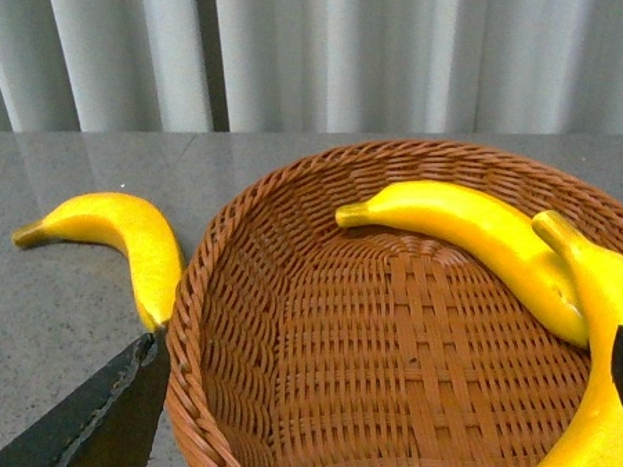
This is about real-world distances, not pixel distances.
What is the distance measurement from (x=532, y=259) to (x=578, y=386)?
7.4 cm

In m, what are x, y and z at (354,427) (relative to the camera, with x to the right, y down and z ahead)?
(0.020, 0.092, 0.263)

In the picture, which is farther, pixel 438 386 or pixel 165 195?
pixel 165 195

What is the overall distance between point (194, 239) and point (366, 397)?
0.210 meters

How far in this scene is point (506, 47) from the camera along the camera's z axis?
0.600 metres

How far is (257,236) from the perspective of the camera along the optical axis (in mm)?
351

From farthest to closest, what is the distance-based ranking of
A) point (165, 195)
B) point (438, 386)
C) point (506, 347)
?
point (165, 195), point (506, 347), point (438, 386)

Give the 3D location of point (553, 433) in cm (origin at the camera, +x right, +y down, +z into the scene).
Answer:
(11.3, 9.4, 25.5)

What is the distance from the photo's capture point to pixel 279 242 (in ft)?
1.210

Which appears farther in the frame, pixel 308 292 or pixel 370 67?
pixel 370 67

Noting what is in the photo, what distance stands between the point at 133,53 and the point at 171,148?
139 mm

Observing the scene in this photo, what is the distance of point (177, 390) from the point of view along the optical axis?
8.66 inches

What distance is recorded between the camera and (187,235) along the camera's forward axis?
17.20 inches

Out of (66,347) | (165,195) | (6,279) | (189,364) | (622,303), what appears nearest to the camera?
(189,364)

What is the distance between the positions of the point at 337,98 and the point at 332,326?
359 millimetres

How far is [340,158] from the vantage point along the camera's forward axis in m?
0.403

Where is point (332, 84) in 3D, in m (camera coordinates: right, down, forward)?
(0.023, -0.166, 0.609)

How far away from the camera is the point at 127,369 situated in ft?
0.282

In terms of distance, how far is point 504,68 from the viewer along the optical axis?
0.611 metres

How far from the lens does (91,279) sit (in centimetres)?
39.0

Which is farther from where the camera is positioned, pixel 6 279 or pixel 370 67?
pixel 370 67

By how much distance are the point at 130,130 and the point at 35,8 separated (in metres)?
0.162
